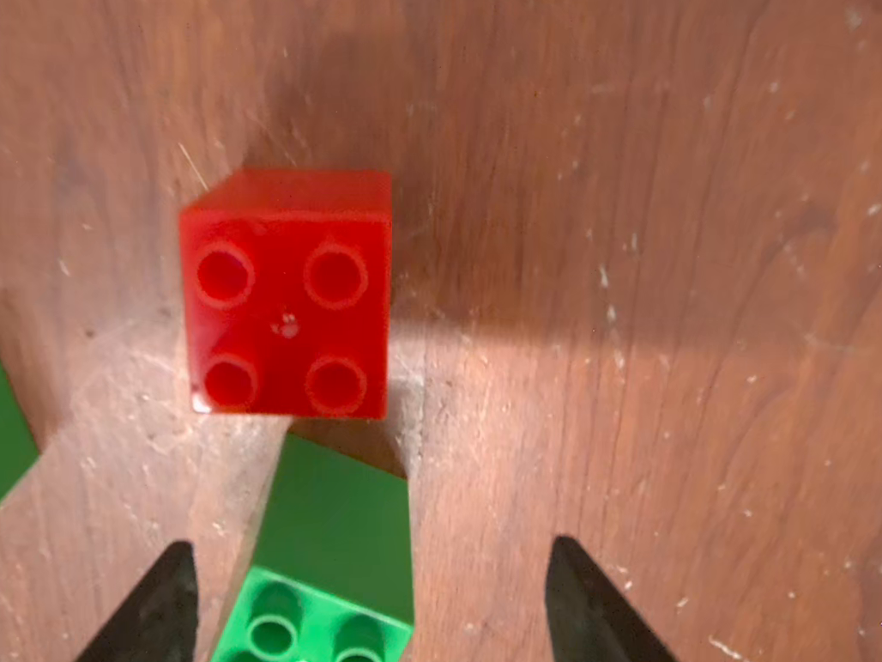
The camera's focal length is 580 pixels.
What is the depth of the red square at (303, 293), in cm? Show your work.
Actual size: about 3.1 cm
Opposite edges: (183, 290), (390, 296)
Size in the image = sqrt((390 - 183)^2 + (296 - 290)^2) = 207 px
Distance = focal length * actual size / size in the image = 580 * 3.1 / 207 = 8.7 cm
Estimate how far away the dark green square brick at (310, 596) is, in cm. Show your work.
Actual size: about 3.1 cm
Opposite edges: (247, 574), (413, 632)
Size in the image = sqrt((413 - 247)^2 + (632 - 574)^2) = 176 px
Distance = focal length * actual size / size in the image = 580 * 3.1 / 176 = 10.2 cm
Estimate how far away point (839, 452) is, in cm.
13.7
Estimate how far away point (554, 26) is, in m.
0.11
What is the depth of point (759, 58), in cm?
11.6
